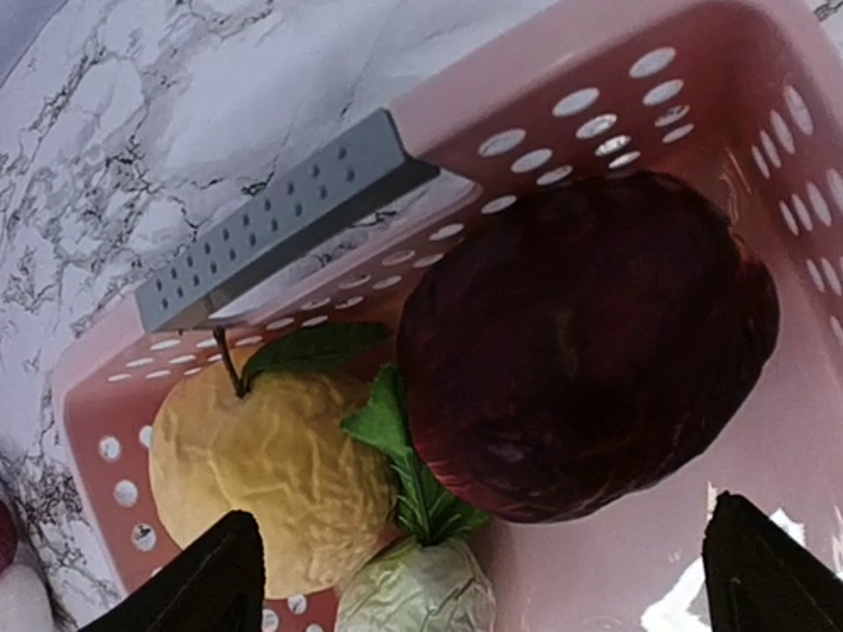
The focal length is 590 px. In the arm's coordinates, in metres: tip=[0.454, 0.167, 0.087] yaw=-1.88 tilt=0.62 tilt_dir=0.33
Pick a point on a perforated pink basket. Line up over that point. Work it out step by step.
Perforated pink basket: pixel (688, 68)
Where the gripper would land: (508, 513)
Gap right in the image ≈ 0.035 m
Gap up in the image ≈ 0.085 m
Image right, in the arm's axes = (cos(yaw), sin(yaw)) = (cos(-1.88), sin(-1.88)) = (-0.304, -0.953)
Image up, in the arm's axes = (-sin(yaw), cos(yaw)) = (0.953, -0.304)
Move = gap right × image right + gap up × image up = 0.035 × (-0.304, -0.953) + 0.085 × (0.953, -0.304) = (0.070, -0.059) m
Goal = tip + move = (0.454, 0.167) + (0.070, -0.059) = (0.524, 0.108) m
Length of the move = √(0.070² + (-0.059)²) = 0.092 m
Already lined up (within 0.02 m)? 0.092 ≥ 0.02, so no
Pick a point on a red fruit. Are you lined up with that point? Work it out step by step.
Red fruit: pixel (583, 346)
Where the gripper would land: (508, 513)
Gap right in the image ≈ 0.016 m
Gap up in the image ≈ 0.036 m
Image right, in the arm's axes = (cos(yaw), sin(yaw)) = (cos(-1.88), sin(-1.88)) = (-0.304, -0.953)
Image up, in the arm's axes = (-sin(yaw), cos(yaw)) = (0.953, -0.304)
Move = gap right × image right + gap up × image up = 0.016 × (-0.304, -0.953) + 0.036 × (0.953, -0.304) = (0.029, -0.026) m
Goal = tip + move = (0.454, 0.167) + (0.029, -0.026) = (0.483, 0.141) m
Length of the move = √(0.029² + (-0.026)²) = 0.039 m
Lined up (within 0.02 m)? 0.039 ≥ 0.02, so no
